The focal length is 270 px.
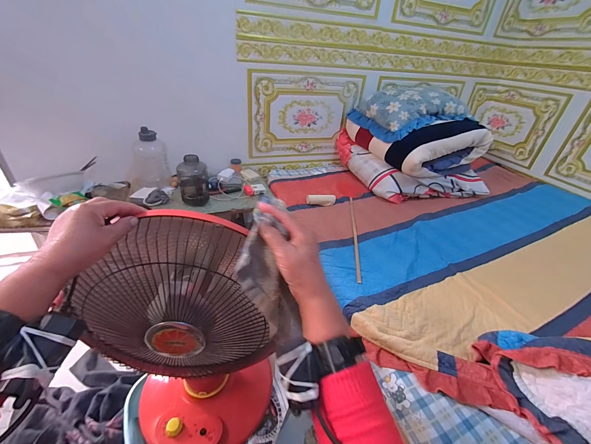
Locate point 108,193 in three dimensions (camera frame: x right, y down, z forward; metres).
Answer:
(-0.820, -0.125, 1.182)

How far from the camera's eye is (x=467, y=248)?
1069 millimetres

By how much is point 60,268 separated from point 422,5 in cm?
189.7

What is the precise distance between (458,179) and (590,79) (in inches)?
37.73

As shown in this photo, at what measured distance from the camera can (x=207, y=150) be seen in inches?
62.91

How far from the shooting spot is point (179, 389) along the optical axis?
26.47 inches

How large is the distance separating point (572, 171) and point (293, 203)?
1698mm

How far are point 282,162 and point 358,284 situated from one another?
979 mm

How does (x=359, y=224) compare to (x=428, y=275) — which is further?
(x=359, y=224)

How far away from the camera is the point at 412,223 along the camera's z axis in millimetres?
1174

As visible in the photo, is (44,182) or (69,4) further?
(69,4)

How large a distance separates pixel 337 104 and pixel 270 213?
1.373 meters

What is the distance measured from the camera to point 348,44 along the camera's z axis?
1.399m

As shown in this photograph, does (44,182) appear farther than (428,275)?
Yes

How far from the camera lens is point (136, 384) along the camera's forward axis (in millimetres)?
745

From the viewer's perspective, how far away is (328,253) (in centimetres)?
93.9

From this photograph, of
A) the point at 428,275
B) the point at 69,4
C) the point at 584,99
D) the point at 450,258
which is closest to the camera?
the point at 428,275

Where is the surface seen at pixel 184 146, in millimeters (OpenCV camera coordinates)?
(-672, -454, 1628)

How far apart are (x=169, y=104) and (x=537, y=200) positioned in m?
2.117

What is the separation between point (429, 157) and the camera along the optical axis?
1245mm

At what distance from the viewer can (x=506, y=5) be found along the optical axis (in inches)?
62.99

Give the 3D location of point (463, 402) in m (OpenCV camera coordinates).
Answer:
(0.346, 0.372, 0.555)

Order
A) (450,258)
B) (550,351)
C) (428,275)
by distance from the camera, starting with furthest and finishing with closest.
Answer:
(450,258) > (428,275) > (550,351)
